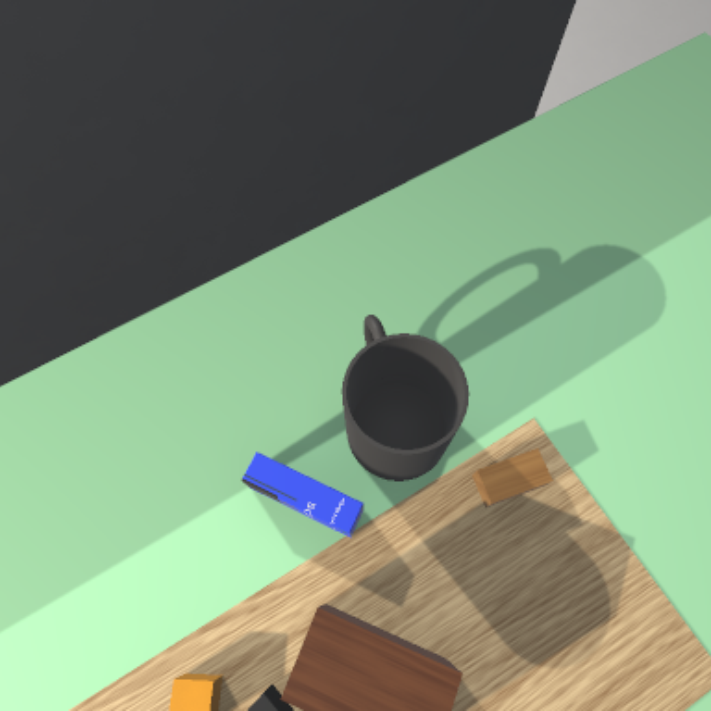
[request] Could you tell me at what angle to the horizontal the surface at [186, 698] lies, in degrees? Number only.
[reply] 0
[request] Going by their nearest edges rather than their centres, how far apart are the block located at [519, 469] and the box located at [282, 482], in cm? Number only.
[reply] 9
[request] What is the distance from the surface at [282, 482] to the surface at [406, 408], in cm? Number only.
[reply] 13
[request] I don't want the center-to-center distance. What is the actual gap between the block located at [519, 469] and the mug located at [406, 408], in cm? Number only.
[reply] 3
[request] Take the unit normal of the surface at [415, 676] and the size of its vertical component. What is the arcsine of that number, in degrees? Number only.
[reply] 90
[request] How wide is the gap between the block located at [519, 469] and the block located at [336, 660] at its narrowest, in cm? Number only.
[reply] 11
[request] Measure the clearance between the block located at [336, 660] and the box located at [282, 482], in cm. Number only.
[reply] 5
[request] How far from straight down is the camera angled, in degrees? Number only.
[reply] 22
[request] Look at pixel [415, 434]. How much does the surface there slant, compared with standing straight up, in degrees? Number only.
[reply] 90
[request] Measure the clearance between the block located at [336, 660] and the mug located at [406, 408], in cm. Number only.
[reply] 10
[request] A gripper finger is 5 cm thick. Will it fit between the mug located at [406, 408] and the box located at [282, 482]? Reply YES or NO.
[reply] NO.
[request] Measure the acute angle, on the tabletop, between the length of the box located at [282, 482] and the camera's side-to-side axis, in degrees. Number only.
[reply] 25
